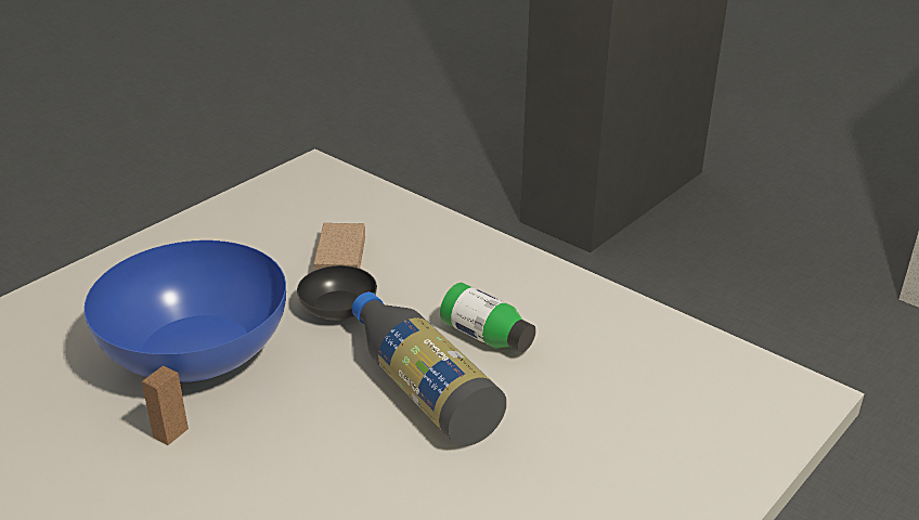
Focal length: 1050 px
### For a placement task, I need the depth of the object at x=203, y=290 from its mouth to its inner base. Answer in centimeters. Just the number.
6.6

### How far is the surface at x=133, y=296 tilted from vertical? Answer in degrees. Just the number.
34

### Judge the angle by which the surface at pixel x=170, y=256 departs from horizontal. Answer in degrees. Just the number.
79

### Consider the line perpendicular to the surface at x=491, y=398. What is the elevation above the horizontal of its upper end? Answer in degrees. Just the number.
0

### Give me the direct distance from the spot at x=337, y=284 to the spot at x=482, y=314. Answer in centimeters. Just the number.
18.5

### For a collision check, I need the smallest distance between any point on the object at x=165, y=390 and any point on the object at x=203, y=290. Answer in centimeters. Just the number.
0.8

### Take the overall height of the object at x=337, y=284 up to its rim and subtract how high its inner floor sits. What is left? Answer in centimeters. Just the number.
2.2

